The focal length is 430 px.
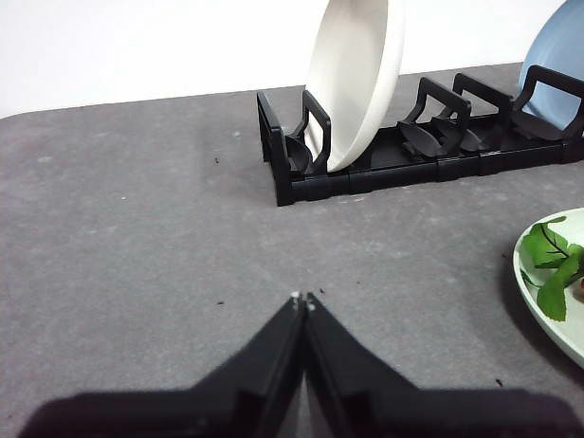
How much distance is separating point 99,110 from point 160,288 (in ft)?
1.533

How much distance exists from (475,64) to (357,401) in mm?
896

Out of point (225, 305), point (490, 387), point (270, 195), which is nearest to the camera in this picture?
point (490, 387)

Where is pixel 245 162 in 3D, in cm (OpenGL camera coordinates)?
(-5.4, 6.5, -49.8)

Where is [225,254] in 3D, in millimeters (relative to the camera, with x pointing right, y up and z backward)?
(-55, -29, -356)

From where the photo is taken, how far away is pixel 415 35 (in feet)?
2.538

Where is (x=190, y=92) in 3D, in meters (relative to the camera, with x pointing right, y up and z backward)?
(-0.169, 0.210, -0.722)

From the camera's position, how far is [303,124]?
496 millimetres

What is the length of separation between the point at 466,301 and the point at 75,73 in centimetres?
65.4

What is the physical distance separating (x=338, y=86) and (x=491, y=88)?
6.16 inches

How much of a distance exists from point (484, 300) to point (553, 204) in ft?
0.514

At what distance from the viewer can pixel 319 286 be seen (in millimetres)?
316

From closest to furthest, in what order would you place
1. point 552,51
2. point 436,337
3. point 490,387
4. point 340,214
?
point 490,387, point 436,337, point 340,214, point 552,51

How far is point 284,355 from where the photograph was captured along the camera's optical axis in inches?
3.65

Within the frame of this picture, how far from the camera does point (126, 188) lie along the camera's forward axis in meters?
0.460

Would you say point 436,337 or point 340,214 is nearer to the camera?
point 436,337

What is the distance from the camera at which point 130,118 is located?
0.641 meters

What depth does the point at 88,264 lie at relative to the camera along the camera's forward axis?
0.353m

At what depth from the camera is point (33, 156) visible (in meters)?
0.541

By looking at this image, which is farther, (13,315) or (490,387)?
(13,315)

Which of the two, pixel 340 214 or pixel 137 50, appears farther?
pixel 137 50

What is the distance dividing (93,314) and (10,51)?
535 mm

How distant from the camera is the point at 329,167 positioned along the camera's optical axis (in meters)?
0.415
